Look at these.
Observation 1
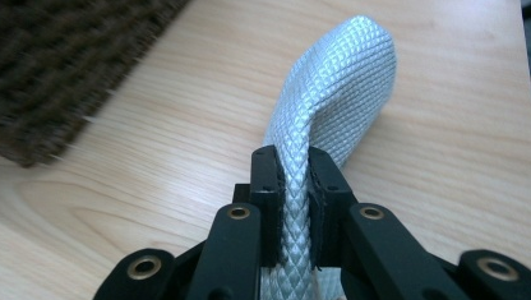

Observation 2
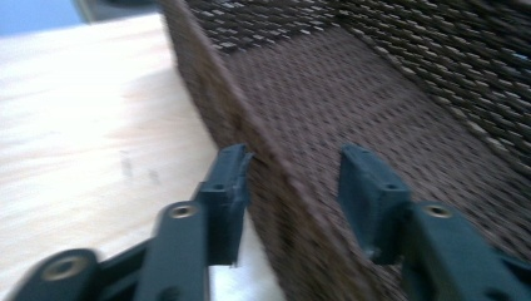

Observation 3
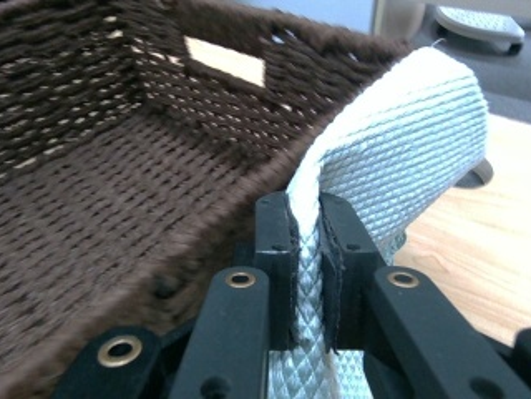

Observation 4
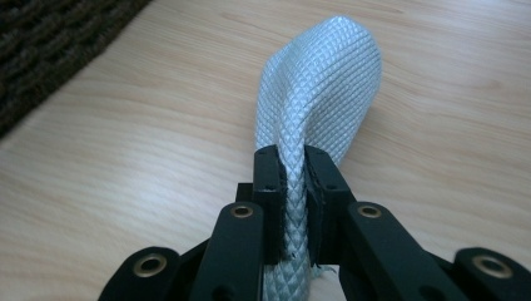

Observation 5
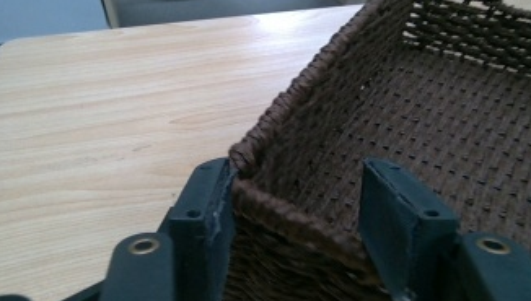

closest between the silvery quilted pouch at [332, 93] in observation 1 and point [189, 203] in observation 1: the silvery quilted pouch at [332, 93] in observation 1
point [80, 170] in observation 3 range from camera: 29.6cm
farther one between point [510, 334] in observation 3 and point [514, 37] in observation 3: point [514, 37] in observation 3
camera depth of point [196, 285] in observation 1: 4.8cm
